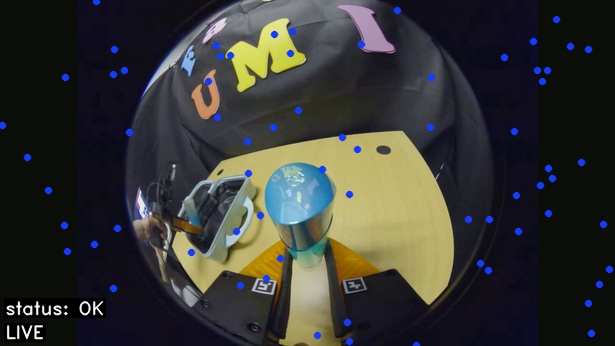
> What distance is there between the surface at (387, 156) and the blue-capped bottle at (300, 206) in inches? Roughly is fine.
20
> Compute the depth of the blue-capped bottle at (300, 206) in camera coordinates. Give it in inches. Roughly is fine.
3
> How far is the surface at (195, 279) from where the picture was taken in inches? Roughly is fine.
13
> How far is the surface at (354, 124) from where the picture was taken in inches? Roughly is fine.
25
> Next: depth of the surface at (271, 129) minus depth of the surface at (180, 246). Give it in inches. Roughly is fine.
10
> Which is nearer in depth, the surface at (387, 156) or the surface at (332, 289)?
surface at (332, 289)
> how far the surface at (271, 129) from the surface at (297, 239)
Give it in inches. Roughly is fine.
30
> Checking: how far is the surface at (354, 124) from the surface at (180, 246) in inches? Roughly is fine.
39
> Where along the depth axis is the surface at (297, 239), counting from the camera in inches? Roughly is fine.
3
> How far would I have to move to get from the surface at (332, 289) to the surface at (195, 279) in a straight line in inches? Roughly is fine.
21
